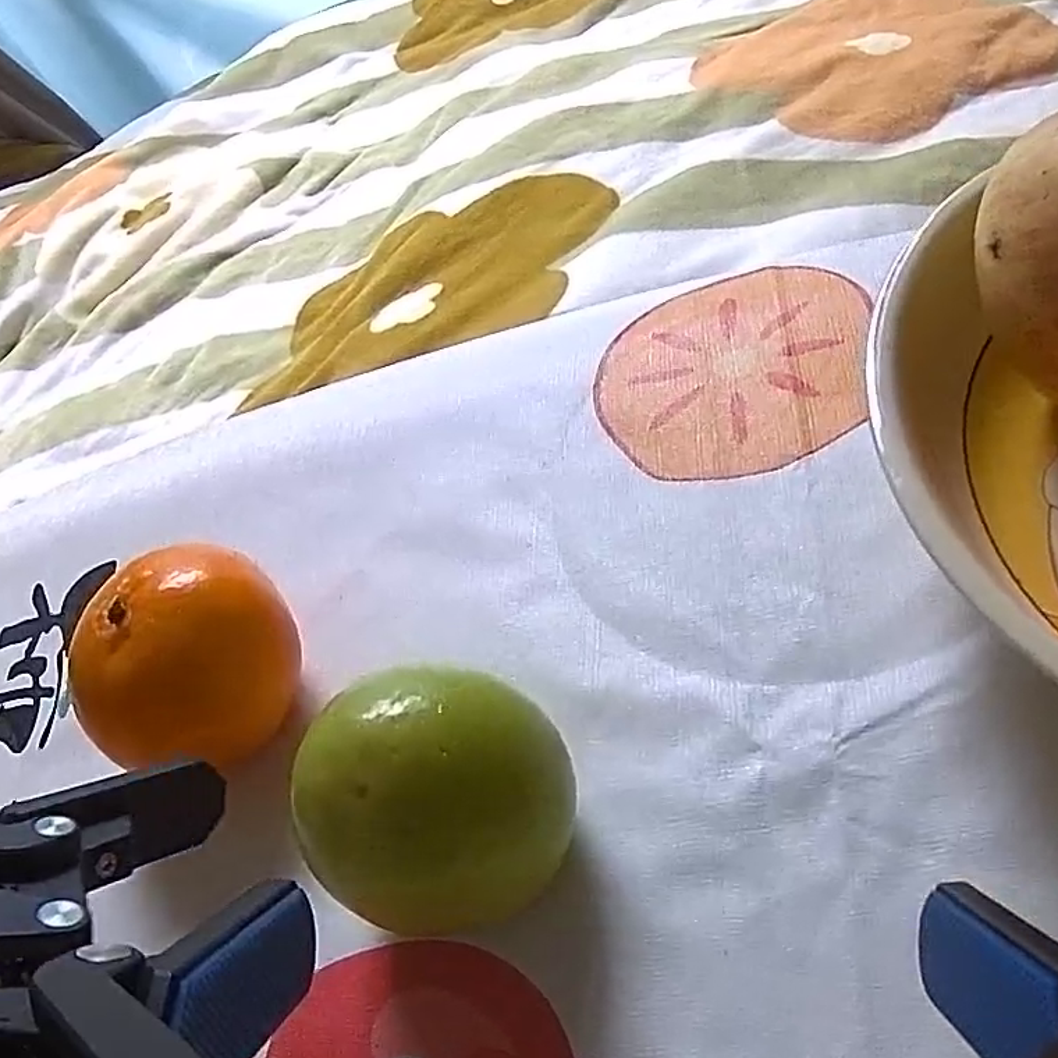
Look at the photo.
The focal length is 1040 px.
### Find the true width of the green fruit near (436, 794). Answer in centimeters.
5.3

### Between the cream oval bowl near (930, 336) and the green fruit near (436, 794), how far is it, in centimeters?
14.9

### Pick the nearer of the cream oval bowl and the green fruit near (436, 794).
green fruit

